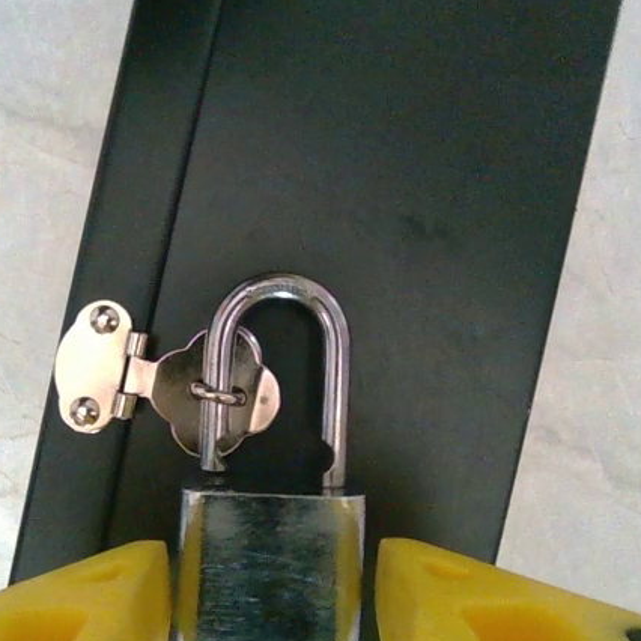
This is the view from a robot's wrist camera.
Q1. To check whether a tray fits between them, you run a ruler from the small silvery padlock at pixel x=270, y=572 toward the metal hasp at pixel x=163, y=382. Which way in the picture does it point, right or left?
A1. Left.

Q2. After turning the picture upside down, would the metal hasp at pixel x=163, y=382 end up nearer the top edge than the small silvery padlock at pixel x=270, y=572?
A2. No.

Q3. Going left to right through the image, is the metal hasp at pixel x=163, y=382 the first of the metal hasp at pixel x=163, y=382 and the small silvery padlock at pixel x=270, y=572 you would count?
A3. Yes.

